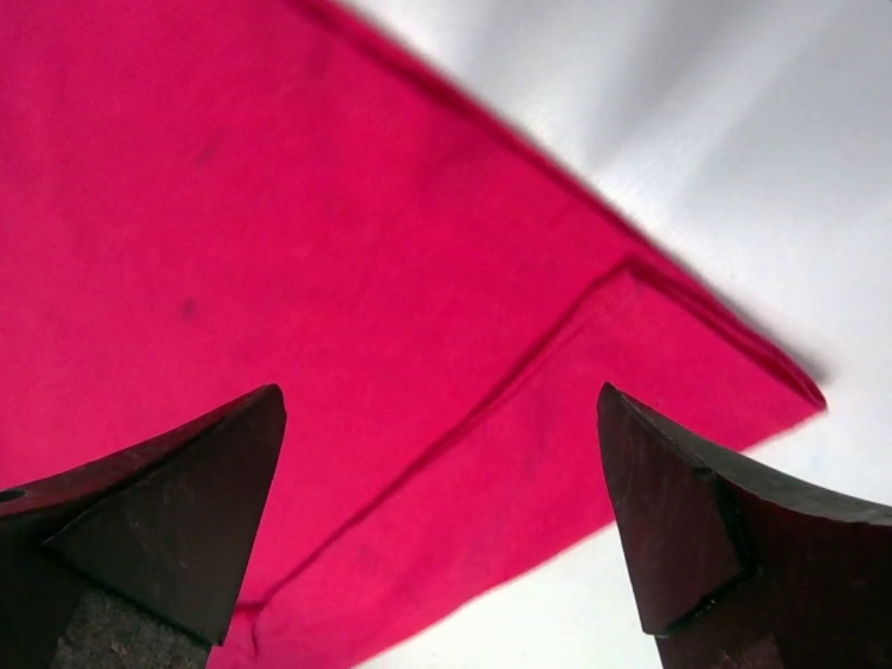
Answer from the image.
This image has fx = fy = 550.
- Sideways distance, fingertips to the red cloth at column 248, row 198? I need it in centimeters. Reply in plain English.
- In the left-right direction, the red cloth at column 248, row 198 is displaced from the claw by 7.7 cm to the left.
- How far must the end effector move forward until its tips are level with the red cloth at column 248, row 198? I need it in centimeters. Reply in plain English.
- To be level with the red cloth at column 248, row 198, the gripper must still advance 9.4 cm.
